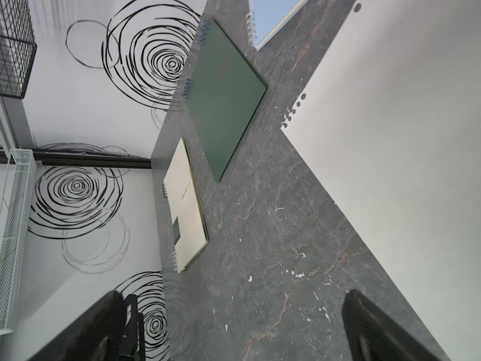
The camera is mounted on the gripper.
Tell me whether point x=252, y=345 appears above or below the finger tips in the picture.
below

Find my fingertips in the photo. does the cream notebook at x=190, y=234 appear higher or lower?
higher

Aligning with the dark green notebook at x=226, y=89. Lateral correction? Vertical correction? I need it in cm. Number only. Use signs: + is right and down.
-1.8, -3.0

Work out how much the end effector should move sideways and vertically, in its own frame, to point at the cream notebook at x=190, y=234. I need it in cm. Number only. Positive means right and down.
-10.3, 26.0

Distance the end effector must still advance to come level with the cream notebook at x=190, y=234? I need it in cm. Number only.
34.0

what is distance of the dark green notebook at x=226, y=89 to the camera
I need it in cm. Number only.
41.0

